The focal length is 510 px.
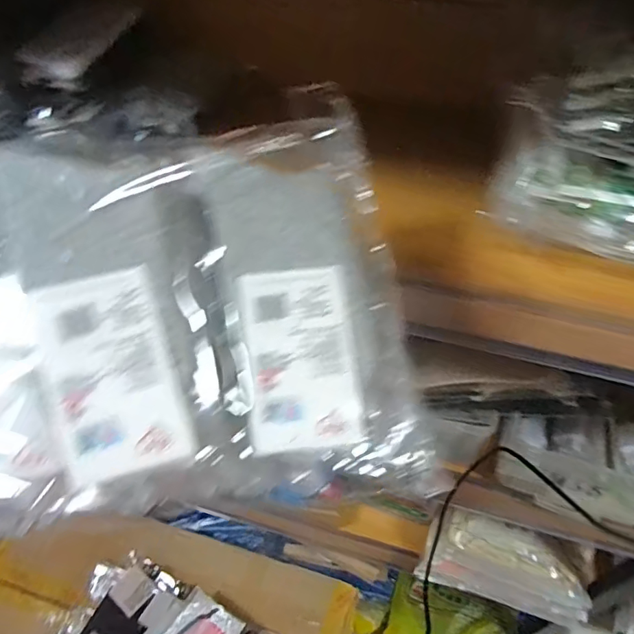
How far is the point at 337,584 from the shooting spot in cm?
98.3

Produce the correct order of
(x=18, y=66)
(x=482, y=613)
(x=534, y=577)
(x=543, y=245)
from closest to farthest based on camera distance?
1. (x=543, y=245)
2. (x=18, y=66)
3. (x=534, y=577)
4. (x=482, y=613)

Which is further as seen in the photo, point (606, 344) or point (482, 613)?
point (482, 613)

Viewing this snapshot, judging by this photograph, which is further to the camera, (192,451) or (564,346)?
(564,346)

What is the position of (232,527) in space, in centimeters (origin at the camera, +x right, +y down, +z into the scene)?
(-20.7, 52.0, 122.8)

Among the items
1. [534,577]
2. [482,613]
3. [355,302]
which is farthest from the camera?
[482,613]

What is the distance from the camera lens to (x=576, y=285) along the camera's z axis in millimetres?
444

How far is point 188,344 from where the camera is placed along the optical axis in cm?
28.9

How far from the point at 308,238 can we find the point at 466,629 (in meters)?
1.15

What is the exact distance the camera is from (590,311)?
43.2 cm

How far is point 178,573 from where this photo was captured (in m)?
0.97

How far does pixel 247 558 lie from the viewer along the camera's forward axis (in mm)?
1017

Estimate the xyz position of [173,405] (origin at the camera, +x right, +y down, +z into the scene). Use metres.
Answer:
(-0.078, 0.049, 0.276)

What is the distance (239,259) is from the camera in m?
0.33

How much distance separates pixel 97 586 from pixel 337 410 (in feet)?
3.08

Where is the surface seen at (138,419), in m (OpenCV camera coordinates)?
(-0.094, 0.055, 0.270)

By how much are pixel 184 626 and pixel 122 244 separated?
2.753 ft

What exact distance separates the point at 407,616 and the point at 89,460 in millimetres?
1125

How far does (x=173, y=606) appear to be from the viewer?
93.6 centimetres

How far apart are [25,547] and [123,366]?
3.157 feet

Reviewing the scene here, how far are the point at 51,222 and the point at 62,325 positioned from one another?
0.223 feet

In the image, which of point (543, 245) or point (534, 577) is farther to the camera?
point (534, 577)

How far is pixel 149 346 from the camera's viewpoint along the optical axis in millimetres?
285
